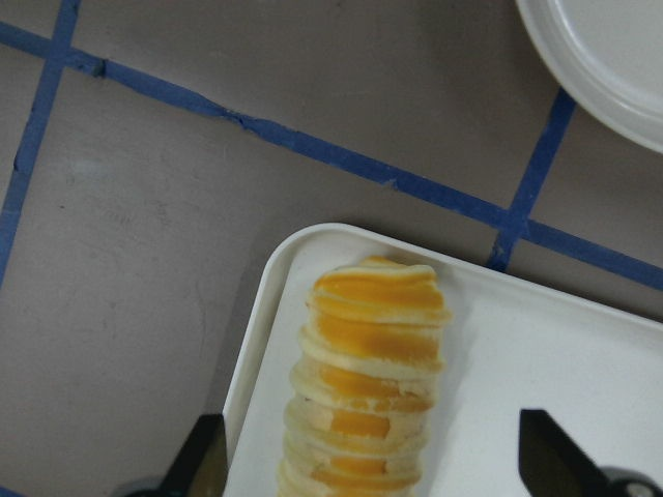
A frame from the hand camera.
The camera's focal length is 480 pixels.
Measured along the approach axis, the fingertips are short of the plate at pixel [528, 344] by 3.0 inches.
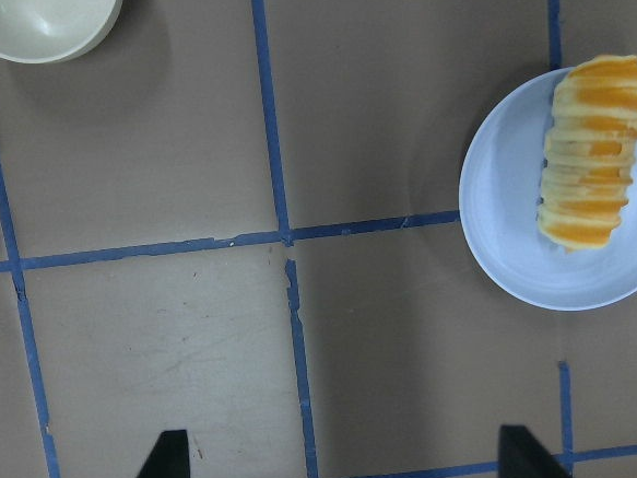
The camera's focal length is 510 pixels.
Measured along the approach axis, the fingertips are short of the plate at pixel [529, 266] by 11.5 inches.
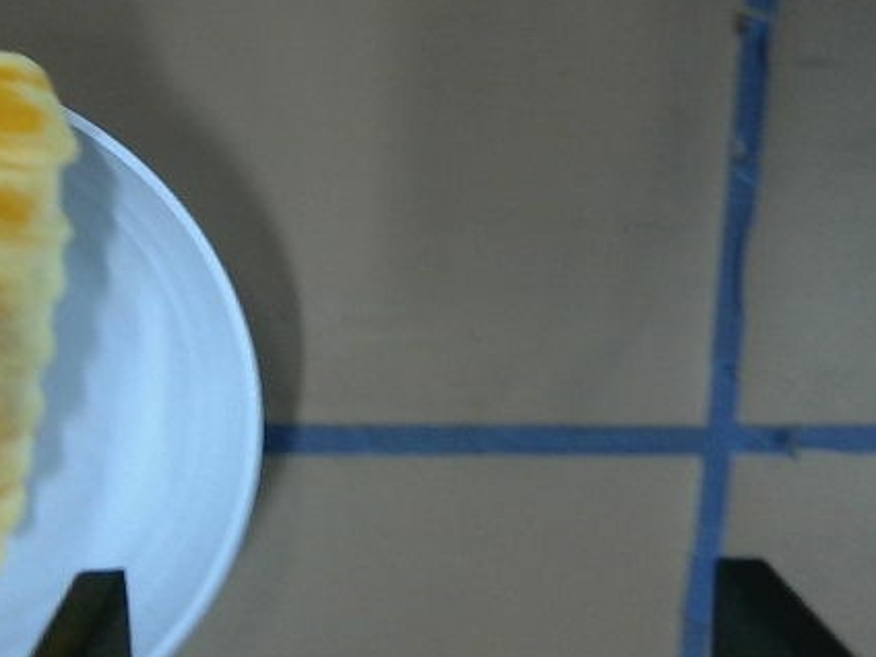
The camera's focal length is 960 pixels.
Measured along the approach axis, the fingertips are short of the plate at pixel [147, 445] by 4.9 inches.
